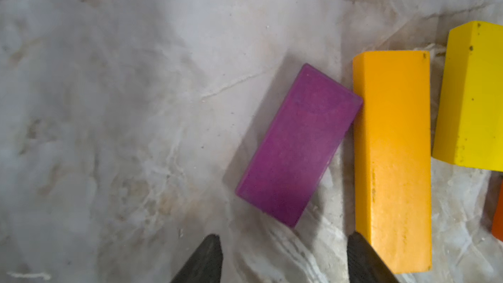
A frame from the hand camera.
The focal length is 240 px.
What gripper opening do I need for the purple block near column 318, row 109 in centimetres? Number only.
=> 2.8
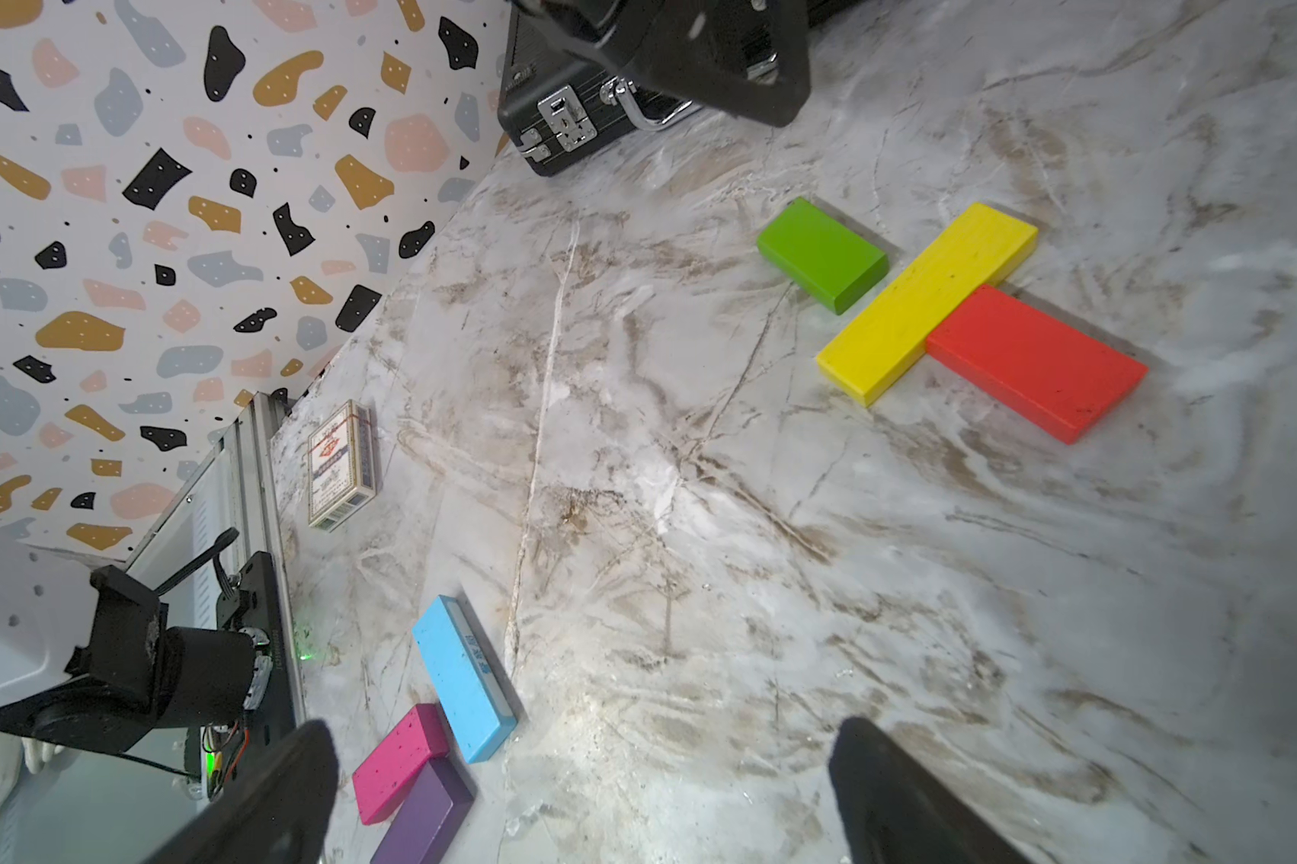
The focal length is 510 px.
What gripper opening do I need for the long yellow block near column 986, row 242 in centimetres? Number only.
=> 2.6
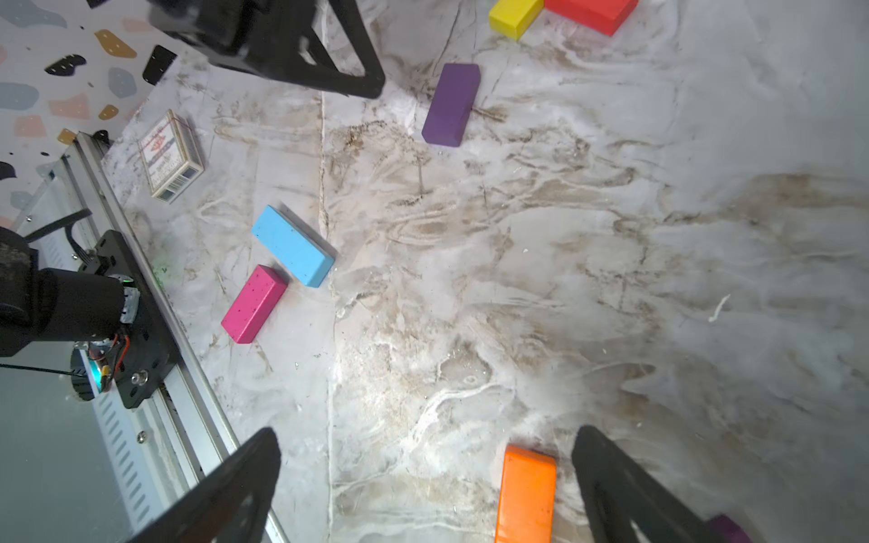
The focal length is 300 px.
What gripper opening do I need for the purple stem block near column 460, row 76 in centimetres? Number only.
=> 3.2
